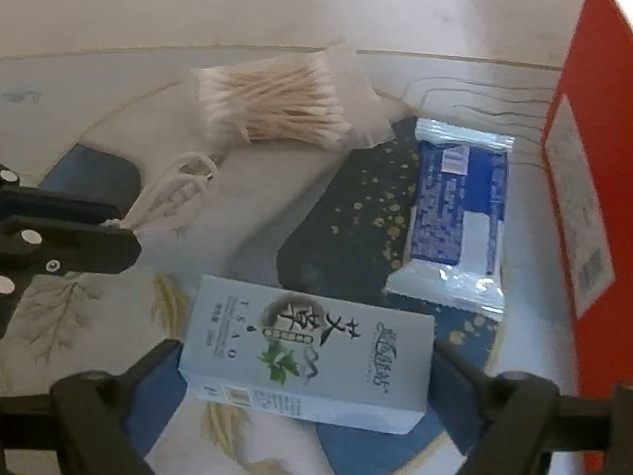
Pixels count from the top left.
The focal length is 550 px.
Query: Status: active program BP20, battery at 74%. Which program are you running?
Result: BP20
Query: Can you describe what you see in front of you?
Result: A pale box with Chinese characters and a green leaf picture sits between the dark gripper jaws, on a surface patterned in blue, white and gold. Beyond it are a clear bag of cotton swabs, a blue and silver wrapped packet and a looped white cord. Part of a red box stands along the right side.
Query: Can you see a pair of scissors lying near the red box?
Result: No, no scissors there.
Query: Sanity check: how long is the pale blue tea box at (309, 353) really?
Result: Looks like 0.059 m.
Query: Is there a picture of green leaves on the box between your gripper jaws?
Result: Yes, there is.
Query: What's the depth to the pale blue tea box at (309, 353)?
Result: 0.127 m or so.
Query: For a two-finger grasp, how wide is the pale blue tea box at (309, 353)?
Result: 0.030 m, roughly.
